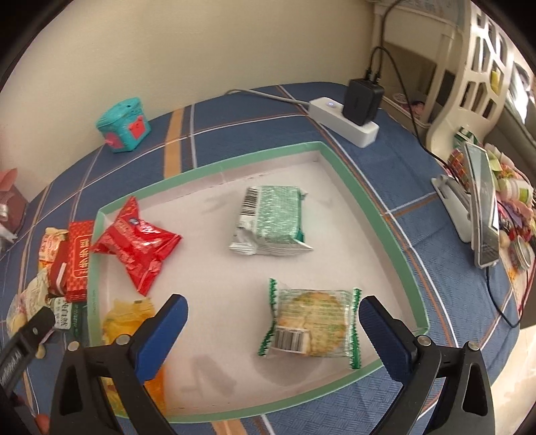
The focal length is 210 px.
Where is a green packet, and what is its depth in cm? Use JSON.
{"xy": [271, 221], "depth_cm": 17.1}
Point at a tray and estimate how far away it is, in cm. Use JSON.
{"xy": [382, 231], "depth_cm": 17.3}
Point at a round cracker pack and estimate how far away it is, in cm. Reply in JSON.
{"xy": [312, 323], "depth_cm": 13.8}
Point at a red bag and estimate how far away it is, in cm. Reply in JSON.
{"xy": [137, 244], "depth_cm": 15.4}
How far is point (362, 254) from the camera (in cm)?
18.5
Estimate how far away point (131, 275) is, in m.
0.154
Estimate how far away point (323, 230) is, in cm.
19.9
